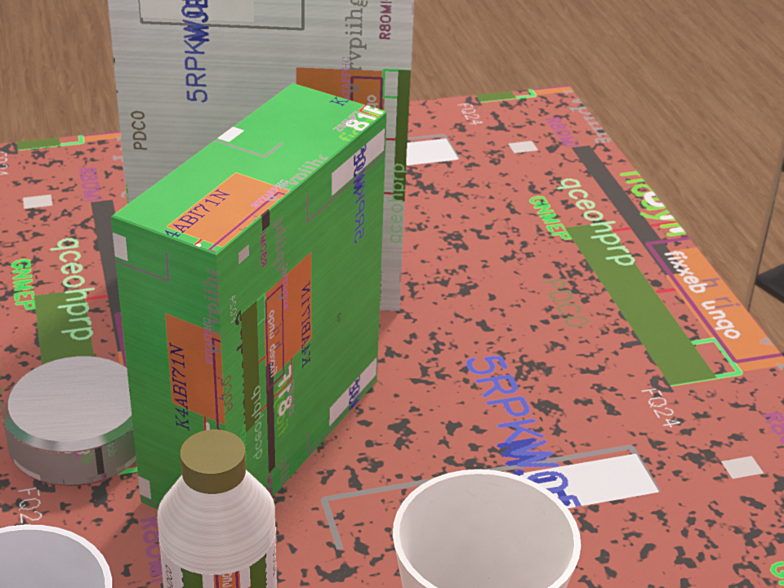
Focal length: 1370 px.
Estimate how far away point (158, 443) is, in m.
0.753
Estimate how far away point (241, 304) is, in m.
0.689
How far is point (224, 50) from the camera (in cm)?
83.3
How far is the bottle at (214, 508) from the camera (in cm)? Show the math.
Actual size: about 5.5 cm
Opposite edges: (158, 508), (273, 508)
Size in pixels = 273 - 158 = 115 px
Depth = focal length * actual size / size in pixels = 1370 * 5.5 / 115 = 65.5 cm
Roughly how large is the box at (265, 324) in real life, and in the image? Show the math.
Actual size: about 21.4 cm
Opposite edges: (244, 119), (282, 486)
Size in pixels = sqrt((282 - 244)^2 + (486 - 119)^2) = 369 px
